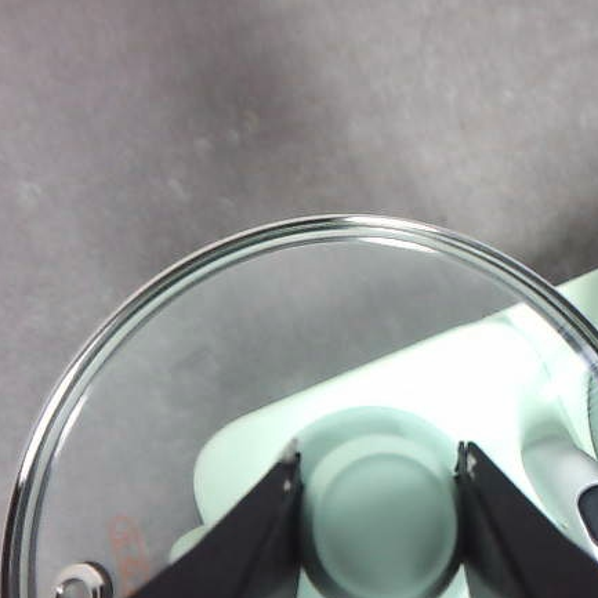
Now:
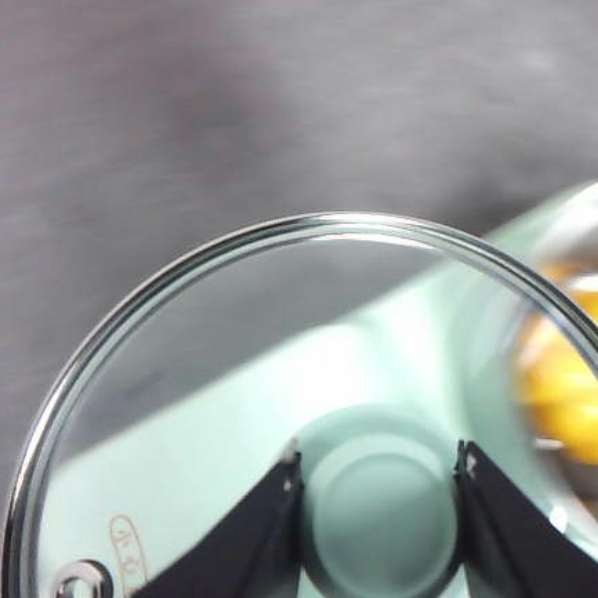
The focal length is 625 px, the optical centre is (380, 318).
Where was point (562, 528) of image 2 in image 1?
out of view
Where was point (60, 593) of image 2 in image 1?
moved
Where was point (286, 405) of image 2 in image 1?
[432, 392]
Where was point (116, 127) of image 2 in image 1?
[266, 105]
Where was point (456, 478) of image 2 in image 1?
on the gripper
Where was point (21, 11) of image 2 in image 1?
out of view
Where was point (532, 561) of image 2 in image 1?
on the gripper
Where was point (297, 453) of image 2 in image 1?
on the gripper
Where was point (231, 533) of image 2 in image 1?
on the gripper
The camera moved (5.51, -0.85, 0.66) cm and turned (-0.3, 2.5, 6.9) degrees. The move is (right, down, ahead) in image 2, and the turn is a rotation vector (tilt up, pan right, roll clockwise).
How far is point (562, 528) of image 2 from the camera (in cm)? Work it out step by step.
Match in image 1: out of view, so can't triangulate
Estimated depth ≈ 22.9 cm
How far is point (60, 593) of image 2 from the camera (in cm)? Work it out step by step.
Match in image 1: it moved, so can't triangulate
Estimated depth ≈ 13.1 cm
